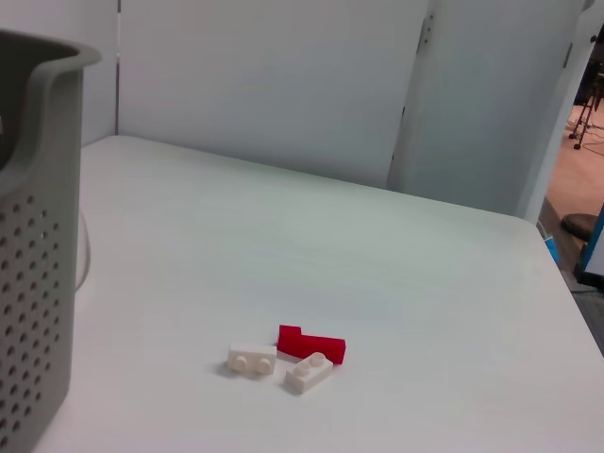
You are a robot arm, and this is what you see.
Input: I need to know which is nearer the camera, the surface at (601, 404) or the surface at (315, 34). Answer in a sentence.
Output: The surface at (601, 404) is in front.
Input: What is the distance between the camera and the surface at (333, 185)? Answer in a sentence.
Output: It's 30.2 inches away.
Input: Depth to the surface at (231, 145), please. Answer in a sentence.
Output: I'd estimate 32.3 inches.
Input: Which would the camera see as farther away: the surface at (40, 122) or the surface at (352, 201)? Answer in a sentence.
Output: My answer is the surface at (352, 201).
Input: How far is it from the surface at (40, 122) over to the surface at (601, 404)? Tell me briefly.
Output: Somewhere around 15.7 inches.
Input: What's the depth to the surface at (369, 365)? Answer in a sentence.
Output: It's 16.1 inches away.
Input: Between the surface at (369, 365) and the surface at (352, 201), what's the distance? Tell me briefly.
Output: Best guess: 13.5 inches.
Input: If I drew a straight line from the surface at (315, 34) to the surface at (333, 185), how long would it be? Tell me briefly.
Output: Just about 7.8 inches.
